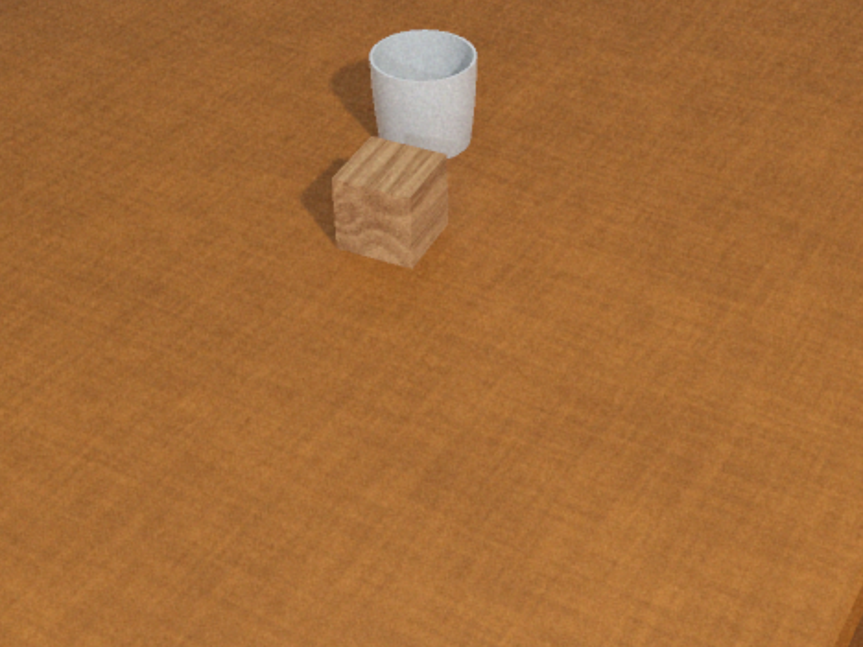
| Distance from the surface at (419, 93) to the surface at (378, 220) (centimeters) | 6.6 |
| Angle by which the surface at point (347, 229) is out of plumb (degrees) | 0 |
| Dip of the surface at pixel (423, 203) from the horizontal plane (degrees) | 90 |
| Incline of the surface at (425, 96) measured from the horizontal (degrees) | 88 |
